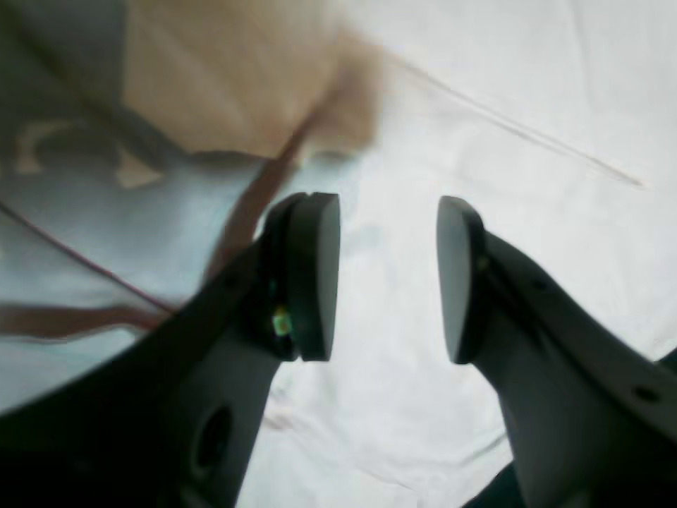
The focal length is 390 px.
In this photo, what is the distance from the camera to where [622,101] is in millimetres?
165

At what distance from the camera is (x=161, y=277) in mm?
156

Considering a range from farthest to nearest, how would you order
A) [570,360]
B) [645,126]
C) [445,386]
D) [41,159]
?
[445,386] → [645,126] → [41,159] → [570,360]

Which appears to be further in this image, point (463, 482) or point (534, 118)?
point (463, 482)

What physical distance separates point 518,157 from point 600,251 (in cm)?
9.8

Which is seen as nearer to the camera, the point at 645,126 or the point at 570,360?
the point at 570,360

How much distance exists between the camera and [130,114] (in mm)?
126

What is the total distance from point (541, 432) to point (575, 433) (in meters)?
0.01

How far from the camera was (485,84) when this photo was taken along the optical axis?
146 mm

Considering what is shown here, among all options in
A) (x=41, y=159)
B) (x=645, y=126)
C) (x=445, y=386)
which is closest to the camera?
(x=41, y=159)

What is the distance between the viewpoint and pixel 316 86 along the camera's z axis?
0.13 metres

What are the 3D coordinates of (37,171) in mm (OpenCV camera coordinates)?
(-91, -25, 128)

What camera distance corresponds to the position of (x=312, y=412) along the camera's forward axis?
0.723ft

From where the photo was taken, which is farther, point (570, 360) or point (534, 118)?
point (534, 118)

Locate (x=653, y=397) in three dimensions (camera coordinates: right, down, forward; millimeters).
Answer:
(43, 20, 48)

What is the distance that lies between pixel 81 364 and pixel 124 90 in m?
0.11

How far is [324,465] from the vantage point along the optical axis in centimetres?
24.9

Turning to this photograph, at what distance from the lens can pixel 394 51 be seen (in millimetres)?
133

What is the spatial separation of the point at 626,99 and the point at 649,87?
13mm

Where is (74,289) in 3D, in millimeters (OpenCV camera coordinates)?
(-94, 13, 150)

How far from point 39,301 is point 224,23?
0.12 m

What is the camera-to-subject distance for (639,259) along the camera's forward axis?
22.9 cm

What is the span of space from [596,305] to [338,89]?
222mm
